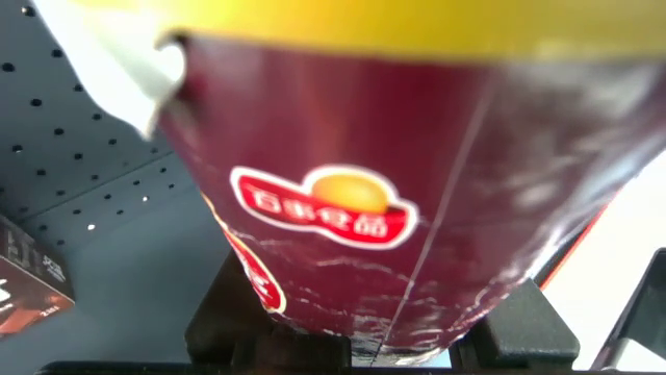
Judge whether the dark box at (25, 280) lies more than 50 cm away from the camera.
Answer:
no
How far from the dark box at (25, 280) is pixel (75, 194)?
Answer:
6.9 cm
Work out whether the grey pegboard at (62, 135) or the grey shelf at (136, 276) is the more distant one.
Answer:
the grey shelf
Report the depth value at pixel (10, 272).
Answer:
21.8 cm
